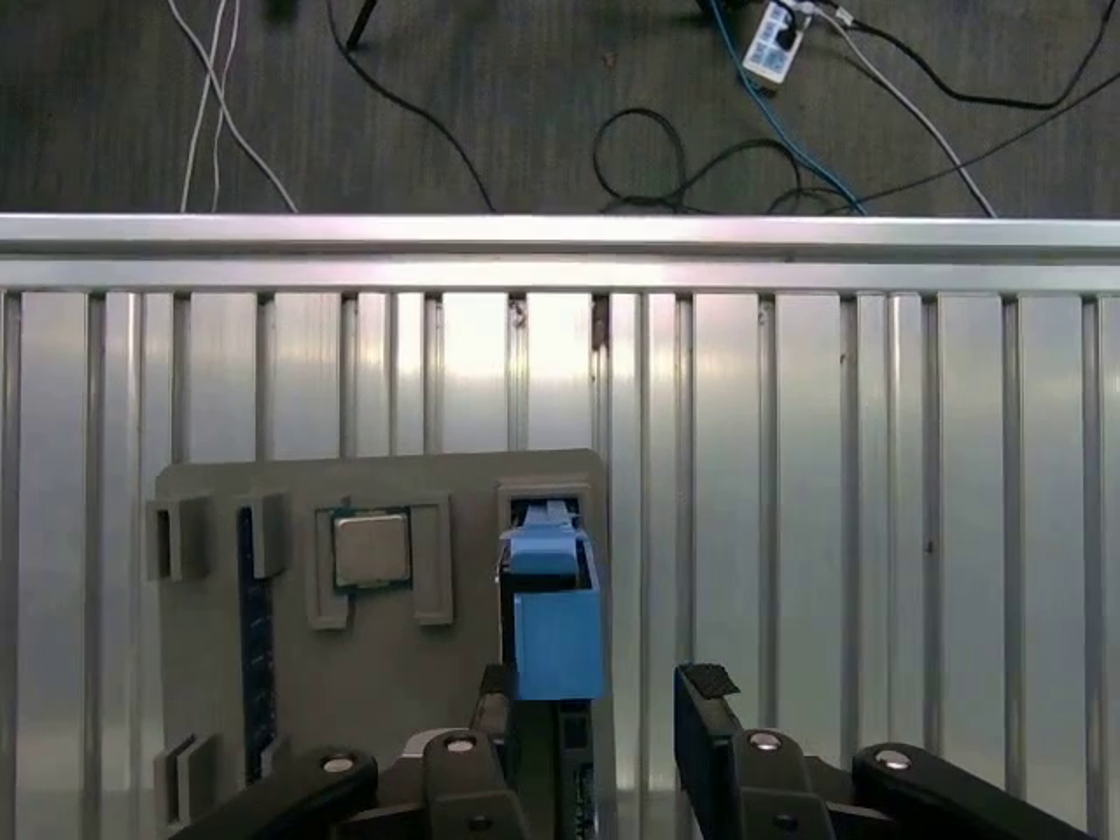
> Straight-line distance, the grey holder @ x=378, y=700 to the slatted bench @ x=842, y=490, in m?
About 0.241 m apart.
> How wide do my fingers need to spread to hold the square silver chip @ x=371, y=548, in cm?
It measures about 3.4 cm.
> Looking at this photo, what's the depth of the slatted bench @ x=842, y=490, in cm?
Looks like 33.6 cm.
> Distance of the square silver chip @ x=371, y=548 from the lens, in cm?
31.0 cm.
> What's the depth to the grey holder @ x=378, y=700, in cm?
Depth: 31.8 cm.
